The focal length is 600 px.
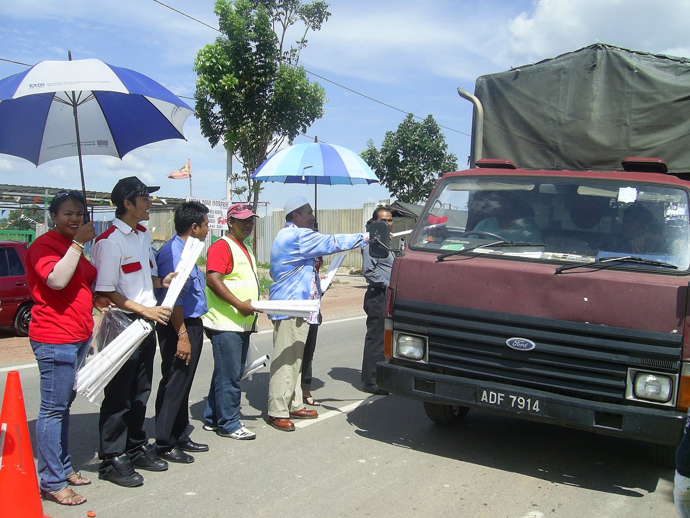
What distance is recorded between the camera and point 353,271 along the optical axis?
21641mm

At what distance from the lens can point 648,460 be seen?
4715mm

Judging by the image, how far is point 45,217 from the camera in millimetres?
15820

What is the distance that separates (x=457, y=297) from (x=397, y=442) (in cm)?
147

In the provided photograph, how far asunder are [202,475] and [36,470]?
1.15 meters

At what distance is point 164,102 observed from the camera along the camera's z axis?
4836 mm

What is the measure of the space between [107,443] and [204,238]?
164 cm

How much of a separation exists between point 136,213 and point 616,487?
12.4 feet

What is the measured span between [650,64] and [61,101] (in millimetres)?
5087

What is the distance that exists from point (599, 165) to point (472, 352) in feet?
8.01

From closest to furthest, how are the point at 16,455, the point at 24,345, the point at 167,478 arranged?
the point at 16,455 → the point at 167,478 → the point at 24,345

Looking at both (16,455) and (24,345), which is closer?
(16,455)

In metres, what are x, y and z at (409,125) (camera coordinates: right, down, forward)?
(2.05, -4.26, 19.34)

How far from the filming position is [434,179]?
19.6 meters

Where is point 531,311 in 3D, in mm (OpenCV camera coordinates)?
(1240, 352, 4031)

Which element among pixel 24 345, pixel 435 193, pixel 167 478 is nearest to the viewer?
pixel 167 478

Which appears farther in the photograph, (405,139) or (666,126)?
(405,139)

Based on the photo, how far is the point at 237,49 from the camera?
46.2ft

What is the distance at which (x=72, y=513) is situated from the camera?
362 centimetres

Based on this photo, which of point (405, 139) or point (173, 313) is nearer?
point (173, 313)

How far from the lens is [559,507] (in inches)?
151

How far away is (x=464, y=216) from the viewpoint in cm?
510

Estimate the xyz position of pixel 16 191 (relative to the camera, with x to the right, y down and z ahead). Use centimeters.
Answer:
(-1002, -206, 1845)
